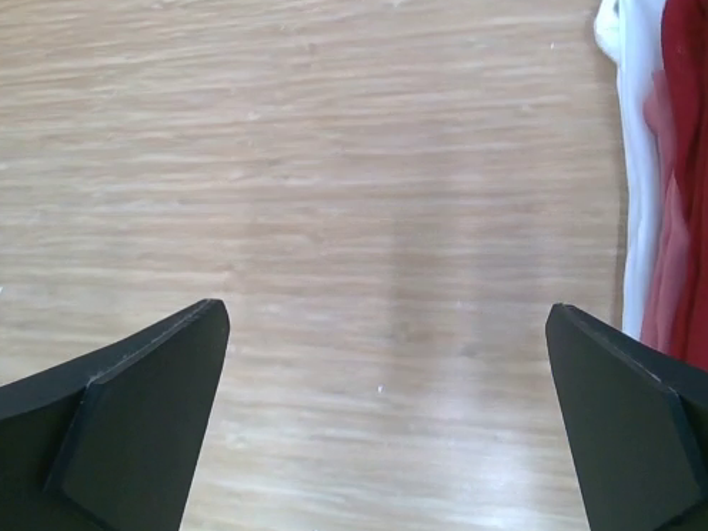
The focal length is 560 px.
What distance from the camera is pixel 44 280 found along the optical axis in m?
0.370

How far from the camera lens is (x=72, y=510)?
0.276 feet

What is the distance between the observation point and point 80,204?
1.205 feet

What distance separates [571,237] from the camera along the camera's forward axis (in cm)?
26.3

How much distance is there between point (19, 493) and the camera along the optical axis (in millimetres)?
73

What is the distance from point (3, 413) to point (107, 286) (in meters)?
0.295

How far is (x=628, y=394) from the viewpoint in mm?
96

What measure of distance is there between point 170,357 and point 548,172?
0.213 metres

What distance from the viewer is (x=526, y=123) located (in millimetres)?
276

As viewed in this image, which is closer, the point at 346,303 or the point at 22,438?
the point at 22,438

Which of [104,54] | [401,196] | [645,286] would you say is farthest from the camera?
[104,54]

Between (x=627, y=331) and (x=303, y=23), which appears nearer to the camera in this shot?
(x=627, y=331)

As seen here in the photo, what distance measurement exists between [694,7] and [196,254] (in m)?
0.273

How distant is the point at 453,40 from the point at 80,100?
0.814ft

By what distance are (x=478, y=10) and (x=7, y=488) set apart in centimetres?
29.5

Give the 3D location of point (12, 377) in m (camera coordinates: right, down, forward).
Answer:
(-0.217, 0.071, 0.370)

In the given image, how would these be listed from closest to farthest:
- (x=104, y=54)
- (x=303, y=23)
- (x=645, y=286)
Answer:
(x=645, y=286) < (x=303, y=23) < (x=104, y=54)

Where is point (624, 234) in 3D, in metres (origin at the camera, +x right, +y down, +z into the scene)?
(0.128, -0.014, 0.255)

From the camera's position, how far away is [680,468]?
7.9 centimetres

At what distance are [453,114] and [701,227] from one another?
0.463 feet

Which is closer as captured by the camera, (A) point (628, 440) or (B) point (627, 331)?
(A) point (628, 440)

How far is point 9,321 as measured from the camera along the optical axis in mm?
376

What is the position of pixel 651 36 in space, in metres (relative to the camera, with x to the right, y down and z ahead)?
(0.140, -0.107, 0.248)
